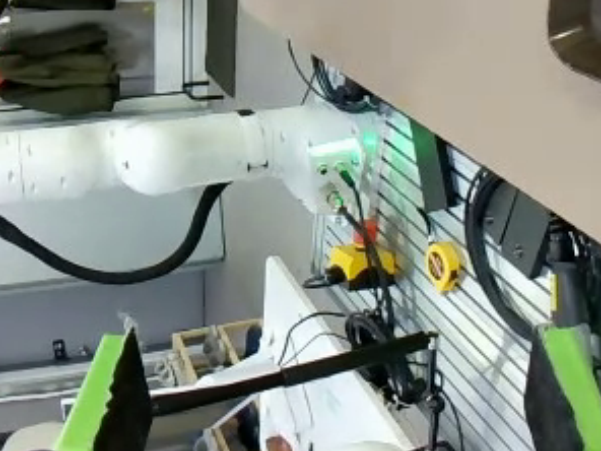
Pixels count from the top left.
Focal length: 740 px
> How far back from the lens is pixel (547, 27)?
approx. 49.3 centimetres
> How far from the camera would you say pixel (175, 84) is?
approx. 439.5 centimetres
> Based on this photo, what's the distance between pixel (516, 29) and pixel (175, 84)?
approx. 400.2 centimetres
> Which is closest to the camera between pixel (398, 334) and pixel (518, 366)?
pixel (518, 366)
> how much farther is pixel (63, 342) compared to pixel (305, 324)
approx. 349.1 centimetres
